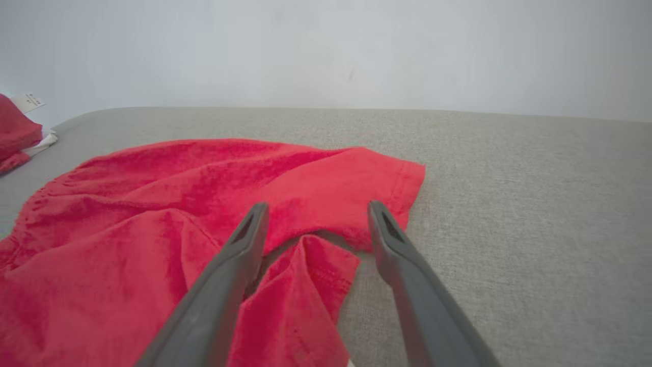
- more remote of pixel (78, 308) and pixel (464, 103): Pixel (464, 103)
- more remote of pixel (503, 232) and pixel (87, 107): Pixel (87, 107)
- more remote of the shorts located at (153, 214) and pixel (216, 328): The shorts located at (153, 214)
